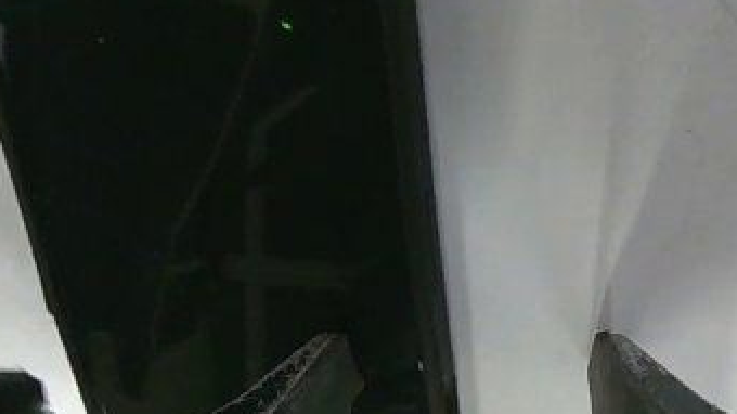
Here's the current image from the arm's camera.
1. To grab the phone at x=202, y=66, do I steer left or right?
left
